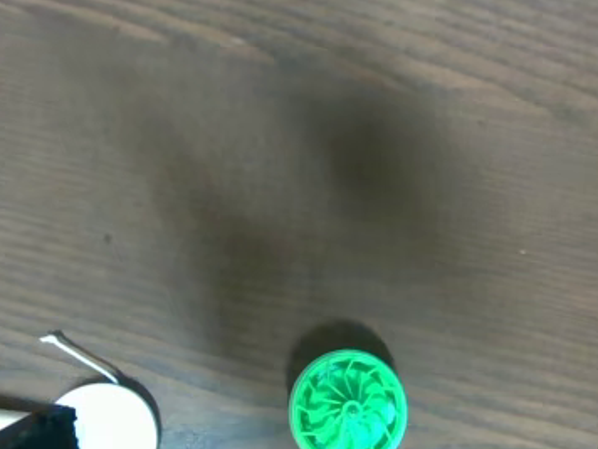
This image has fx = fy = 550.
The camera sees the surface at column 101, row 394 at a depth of 0.24 meters.
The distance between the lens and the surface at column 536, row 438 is 0.26 meters.
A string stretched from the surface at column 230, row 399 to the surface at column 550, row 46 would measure 0.27 meters.
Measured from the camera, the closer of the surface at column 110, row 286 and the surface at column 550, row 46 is the surface at column 110, row 286.
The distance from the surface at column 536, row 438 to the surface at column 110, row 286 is 0.22 meters.
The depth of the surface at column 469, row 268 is 0.28 meters.
